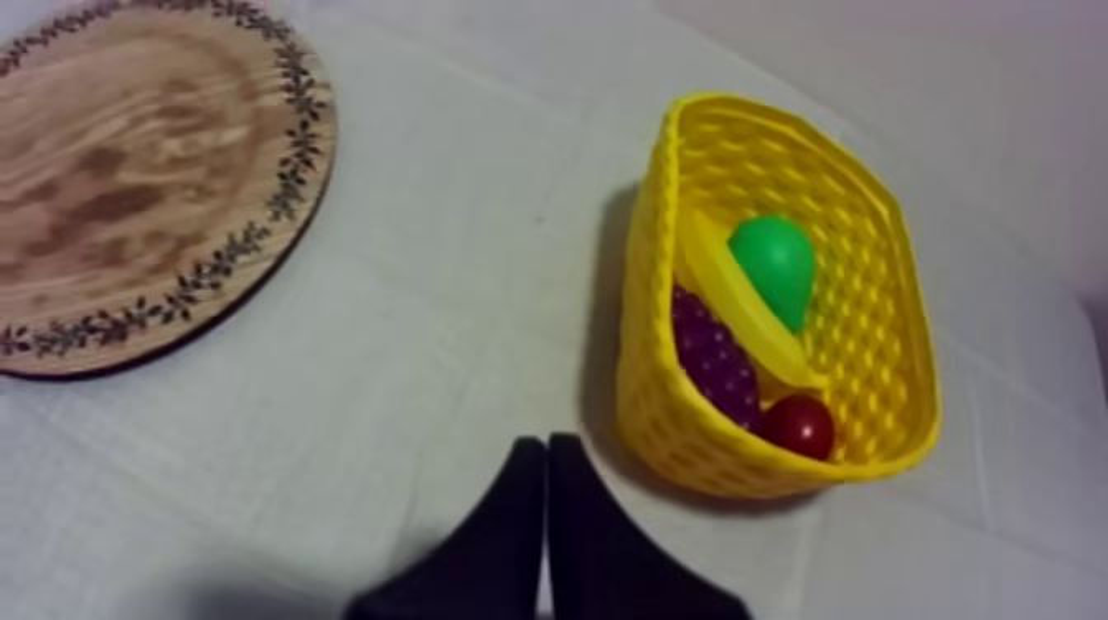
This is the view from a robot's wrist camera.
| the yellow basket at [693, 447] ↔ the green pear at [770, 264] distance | 143 mm |
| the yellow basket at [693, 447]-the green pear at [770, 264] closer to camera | the yellow basket |
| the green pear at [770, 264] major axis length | 66 mm |
